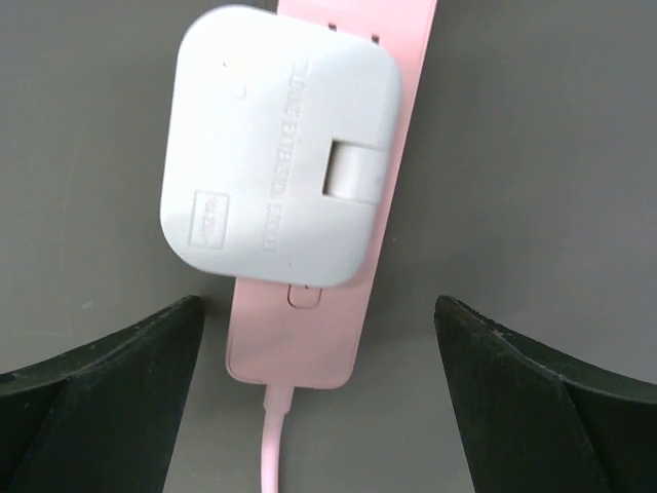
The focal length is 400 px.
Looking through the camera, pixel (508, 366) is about 3.7 in away.
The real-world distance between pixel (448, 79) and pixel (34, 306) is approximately 6.7 in.
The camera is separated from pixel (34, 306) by 5.6 in.
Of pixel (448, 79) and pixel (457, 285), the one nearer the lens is pixel (448, 79).
